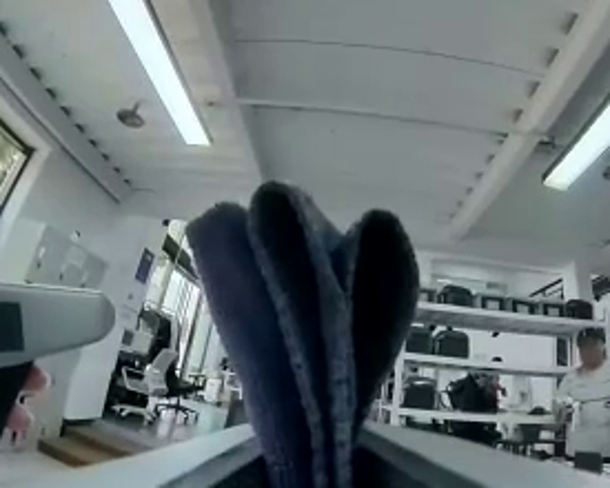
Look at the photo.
> At what distance from the camera does the point at (535, 438) appear, in metres? No need to be exact.
3.0
> Need the camera-distance difference: the point at (118, 367) minus the point at (404, 76). I need it in metres. No need to be exact.
1.6
> Let me know the depth of the point at (446, 313). I need it in metres. No need to be exact.
2.6
> Estimate how far from the lens the point at (407, 174) is. I need it in metres. No need to be exact.
2.8
> How far off is the point at (143, 160) from whoever took this picture, in metres? No need to be exact.
3.3
> What's the depth to the point at (446, 58), in metres? No need to be exact.
1.7
